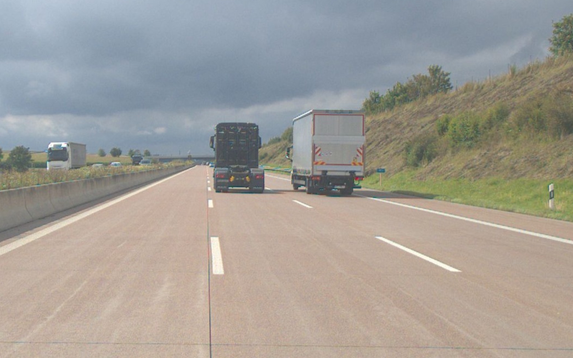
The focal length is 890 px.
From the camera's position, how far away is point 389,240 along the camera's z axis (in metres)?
17.9

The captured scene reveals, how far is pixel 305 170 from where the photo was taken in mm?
45458

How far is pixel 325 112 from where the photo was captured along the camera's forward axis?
1630 inches

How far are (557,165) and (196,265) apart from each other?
32.3 meters

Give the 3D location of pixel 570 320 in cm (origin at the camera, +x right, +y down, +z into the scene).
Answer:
(281, 134, 914)

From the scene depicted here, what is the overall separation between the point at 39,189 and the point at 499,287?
15.3 m

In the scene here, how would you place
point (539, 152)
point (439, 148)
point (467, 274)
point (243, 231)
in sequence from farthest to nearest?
point (439, 148)
point (539, 152)
point (243, 231)
point (467, 274)

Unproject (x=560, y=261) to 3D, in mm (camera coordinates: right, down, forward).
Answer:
(4346, 1261, 14645)

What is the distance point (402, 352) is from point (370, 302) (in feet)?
8.91

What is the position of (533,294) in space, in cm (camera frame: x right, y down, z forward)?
(292, 131, 1090)

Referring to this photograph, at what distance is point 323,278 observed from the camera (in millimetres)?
11935

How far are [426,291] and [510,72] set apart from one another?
72.8 m

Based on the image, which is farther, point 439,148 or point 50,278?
point 439,148

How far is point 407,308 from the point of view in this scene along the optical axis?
9.54 metres

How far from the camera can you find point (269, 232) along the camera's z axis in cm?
1952

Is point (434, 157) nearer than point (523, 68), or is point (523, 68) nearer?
point (434, 157)

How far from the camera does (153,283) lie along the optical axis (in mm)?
11092

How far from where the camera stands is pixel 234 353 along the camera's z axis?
7.21 m

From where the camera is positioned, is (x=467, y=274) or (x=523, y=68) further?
(x=523, y=68)

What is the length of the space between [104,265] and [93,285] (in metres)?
2.06

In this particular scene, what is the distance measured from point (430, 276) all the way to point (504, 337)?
13.9 ft

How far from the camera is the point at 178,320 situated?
8538mm

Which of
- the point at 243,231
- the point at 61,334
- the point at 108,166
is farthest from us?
the point at 108,166
